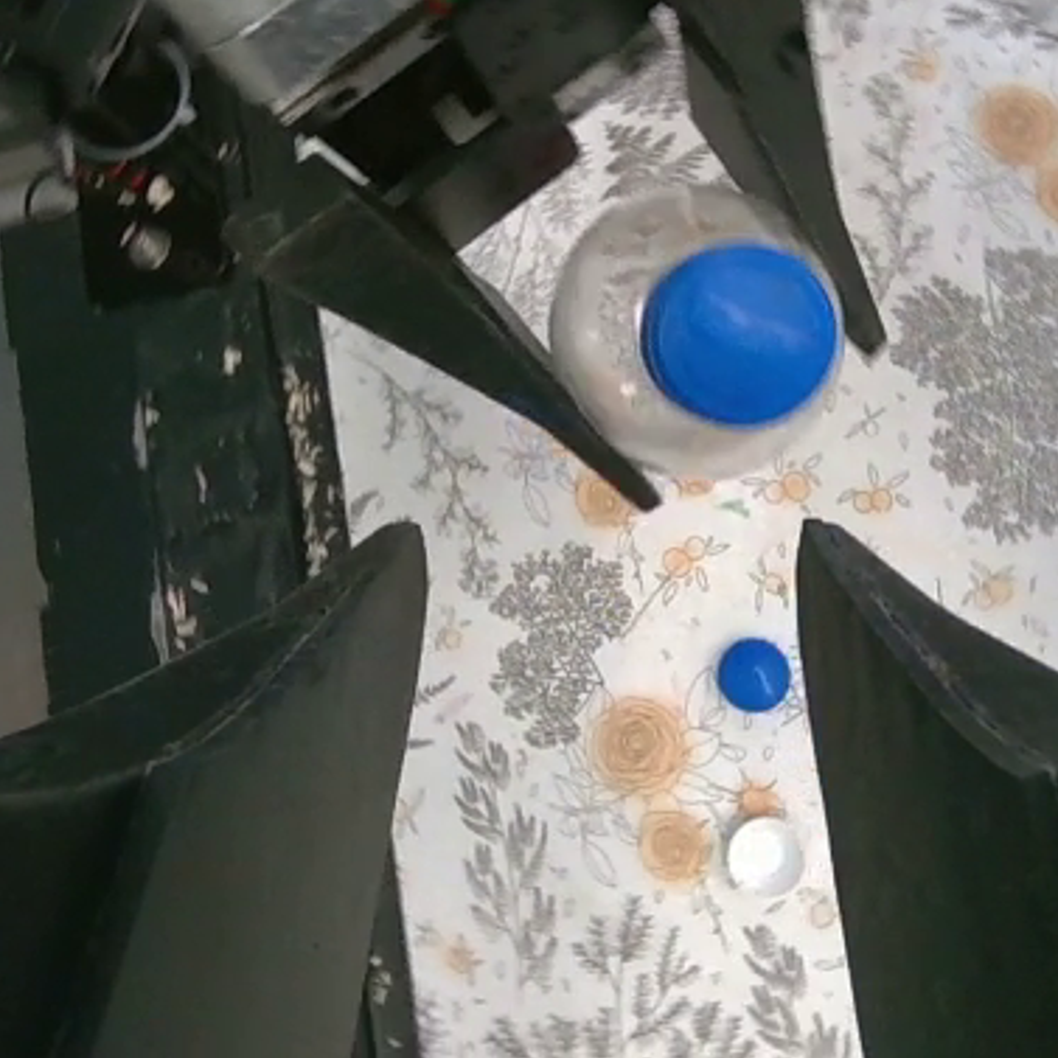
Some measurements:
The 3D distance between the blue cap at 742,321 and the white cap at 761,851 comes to thirty-four centimetres.
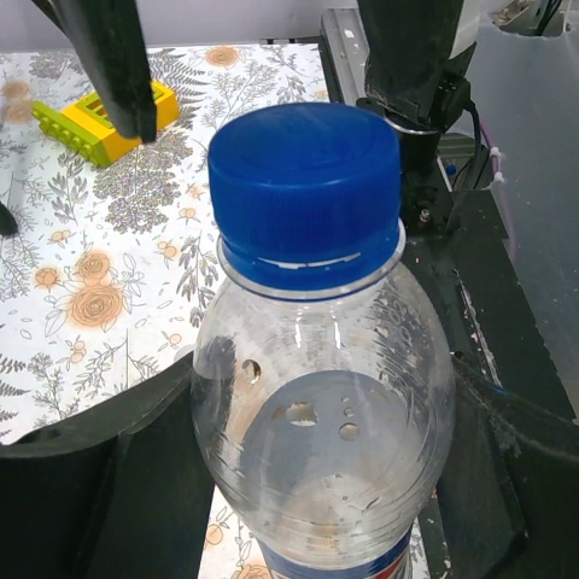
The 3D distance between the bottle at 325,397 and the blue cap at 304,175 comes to four centimetres.
